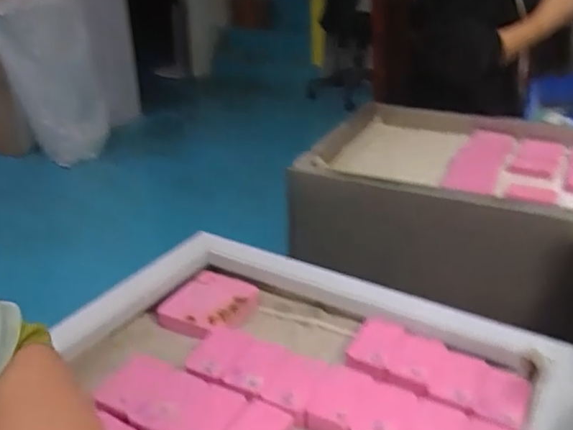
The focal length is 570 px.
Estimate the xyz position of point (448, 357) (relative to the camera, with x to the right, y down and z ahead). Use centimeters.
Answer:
(17.1, 15.1, 59.6)

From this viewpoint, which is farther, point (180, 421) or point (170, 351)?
point (170, 351)

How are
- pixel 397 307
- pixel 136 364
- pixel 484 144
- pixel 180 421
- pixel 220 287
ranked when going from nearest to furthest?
pixel 180 421 → pixel 136 364 → pixel 397 307 → pixel 220 287 → pixel 484 144

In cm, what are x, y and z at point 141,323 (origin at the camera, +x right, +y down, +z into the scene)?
(-17.0, 12.8, 68.0)

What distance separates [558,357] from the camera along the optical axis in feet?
1.837

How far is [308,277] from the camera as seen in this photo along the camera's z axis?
719mm

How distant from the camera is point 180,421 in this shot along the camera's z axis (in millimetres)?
525

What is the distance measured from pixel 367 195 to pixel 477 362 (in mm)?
325

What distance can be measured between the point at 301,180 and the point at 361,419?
422mm

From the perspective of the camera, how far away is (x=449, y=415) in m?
0.524

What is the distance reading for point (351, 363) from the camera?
587mm

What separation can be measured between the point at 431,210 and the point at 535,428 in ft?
1.223

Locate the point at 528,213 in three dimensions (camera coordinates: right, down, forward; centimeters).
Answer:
(31.9, -0.2, 74.0)

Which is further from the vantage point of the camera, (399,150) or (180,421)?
(399,150)

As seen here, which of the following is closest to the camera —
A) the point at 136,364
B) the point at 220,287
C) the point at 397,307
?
the point at 136,364

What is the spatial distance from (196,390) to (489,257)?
1.609 feet

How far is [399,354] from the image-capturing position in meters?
0.612

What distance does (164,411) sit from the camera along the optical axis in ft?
1.758

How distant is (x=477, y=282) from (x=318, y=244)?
0.258 metres

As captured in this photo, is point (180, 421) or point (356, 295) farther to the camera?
point (356, 295)

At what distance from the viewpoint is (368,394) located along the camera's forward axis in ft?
1.794

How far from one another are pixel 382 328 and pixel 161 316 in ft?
0.852

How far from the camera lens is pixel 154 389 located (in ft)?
1.828
